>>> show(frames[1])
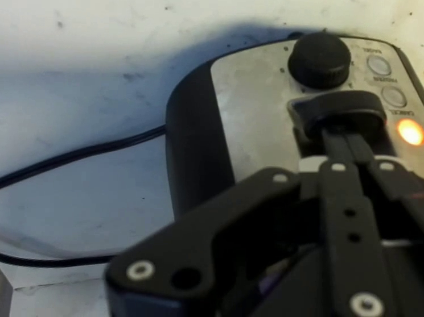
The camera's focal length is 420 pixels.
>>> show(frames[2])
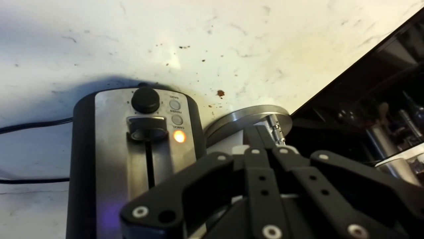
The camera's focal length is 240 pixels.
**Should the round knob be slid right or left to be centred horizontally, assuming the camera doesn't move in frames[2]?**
Right.

